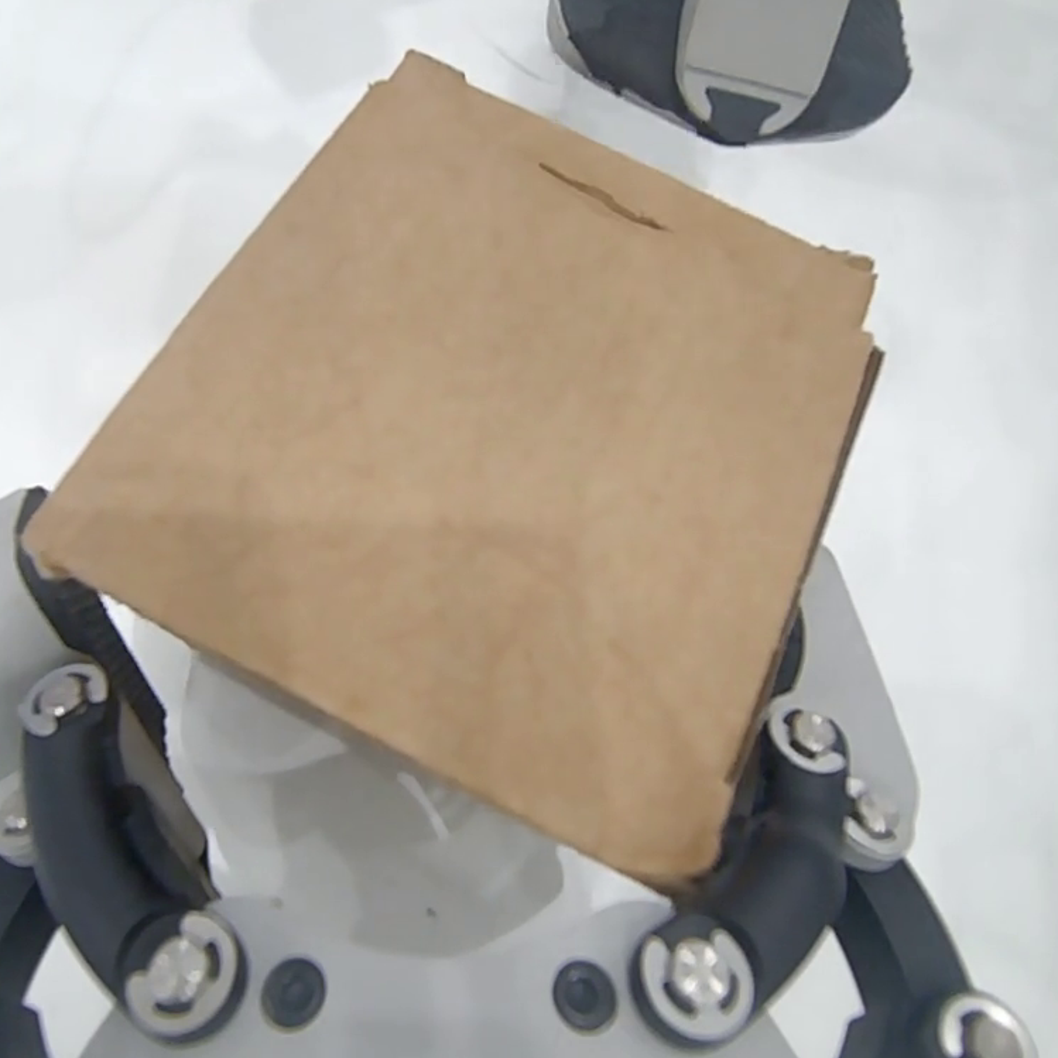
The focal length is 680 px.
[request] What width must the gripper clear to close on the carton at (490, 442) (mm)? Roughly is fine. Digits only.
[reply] 86
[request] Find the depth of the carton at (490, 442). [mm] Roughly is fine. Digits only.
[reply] 83
